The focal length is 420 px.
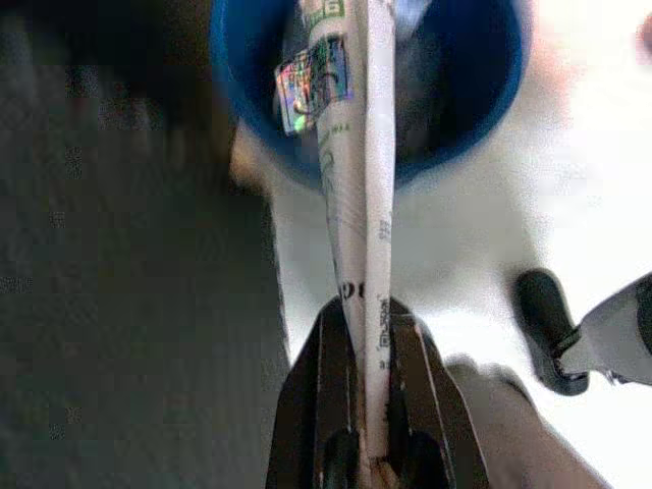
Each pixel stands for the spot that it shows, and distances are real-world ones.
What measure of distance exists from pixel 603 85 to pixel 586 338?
42.0cm

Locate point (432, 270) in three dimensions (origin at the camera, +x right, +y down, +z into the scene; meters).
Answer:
(0.156, 0.041, 0.630)

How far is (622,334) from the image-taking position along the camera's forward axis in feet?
1.211

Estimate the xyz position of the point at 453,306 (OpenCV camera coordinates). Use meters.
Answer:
(0.189, 0.095, 0.630)

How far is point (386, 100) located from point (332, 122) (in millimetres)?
12

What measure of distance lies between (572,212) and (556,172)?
64mm

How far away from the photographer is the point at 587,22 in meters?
0.643

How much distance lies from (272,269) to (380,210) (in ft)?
1.733

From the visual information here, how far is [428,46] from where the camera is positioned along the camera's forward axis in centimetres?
52.0

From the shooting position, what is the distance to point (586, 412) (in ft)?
2.000

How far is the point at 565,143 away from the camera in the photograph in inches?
24.81

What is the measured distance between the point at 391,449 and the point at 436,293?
57.3cm

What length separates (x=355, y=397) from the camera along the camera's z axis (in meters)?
0.073

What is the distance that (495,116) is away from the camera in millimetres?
403

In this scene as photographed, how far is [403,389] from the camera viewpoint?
0.071 meters

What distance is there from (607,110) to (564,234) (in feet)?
0.667

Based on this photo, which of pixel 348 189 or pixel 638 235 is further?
pixel 638 235

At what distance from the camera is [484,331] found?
62.4 cm

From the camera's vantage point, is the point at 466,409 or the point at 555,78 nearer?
the point at 466,409

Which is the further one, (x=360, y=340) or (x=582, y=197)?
(x=582, y=197)

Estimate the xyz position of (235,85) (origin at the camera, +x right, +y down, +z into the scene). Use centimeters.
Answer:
(-8.7, -14.7, 38.5)
